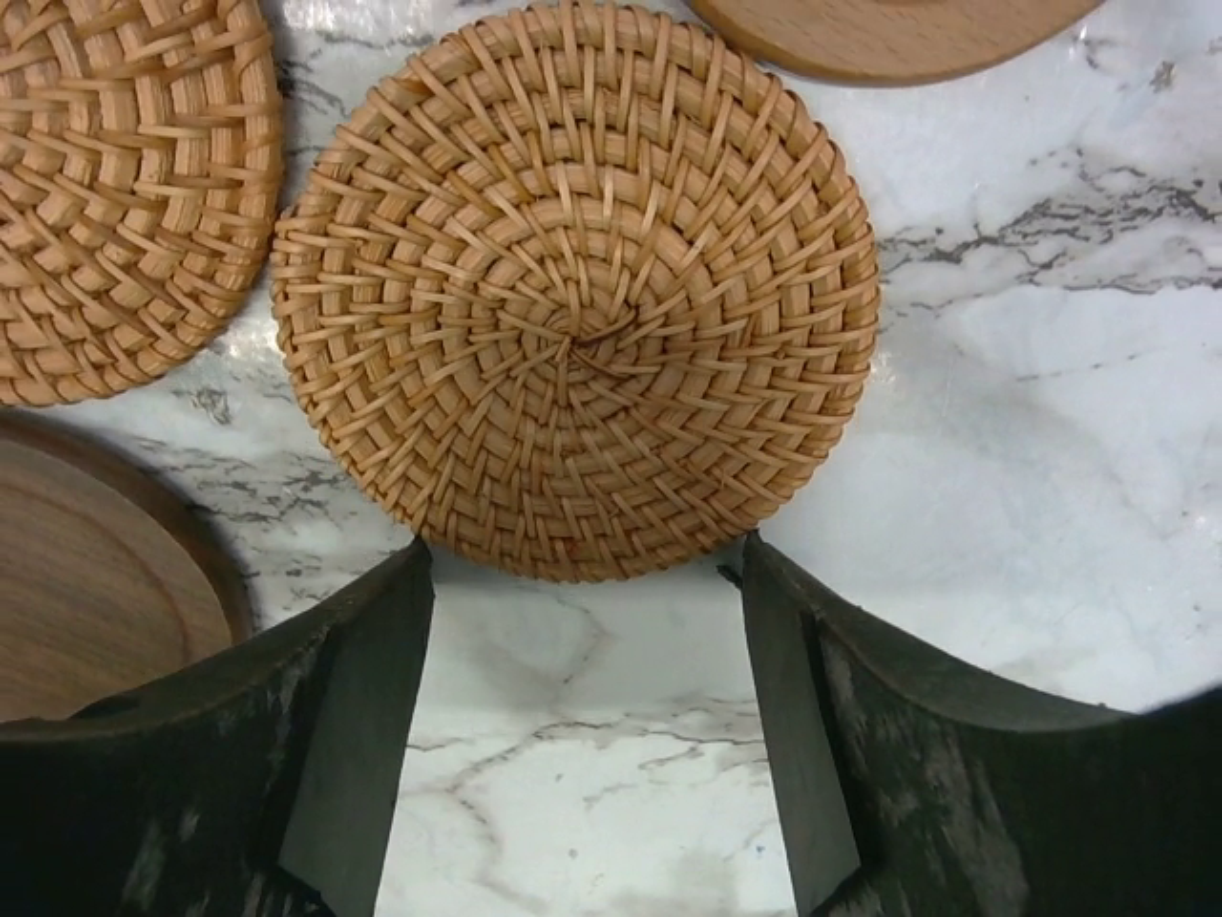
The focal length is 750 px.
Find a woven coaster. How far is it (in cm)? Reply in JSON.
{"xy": [575, 272], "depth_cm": 11.7}
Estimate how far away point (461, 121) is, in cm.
11.0
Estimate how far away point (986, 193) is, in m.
0.120
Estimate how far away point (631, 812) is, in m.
0.189
